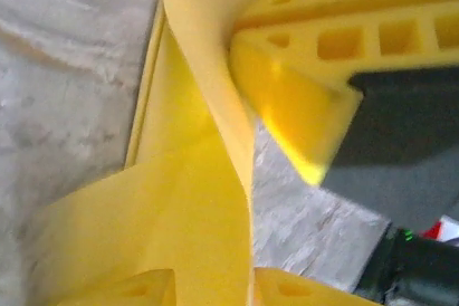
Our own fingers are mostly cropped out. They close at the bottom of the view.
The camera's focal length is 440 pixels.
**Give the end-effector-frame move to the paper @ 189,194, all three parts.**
0.01 meters to the left, 0.01 meters up, 0.02 meters forward

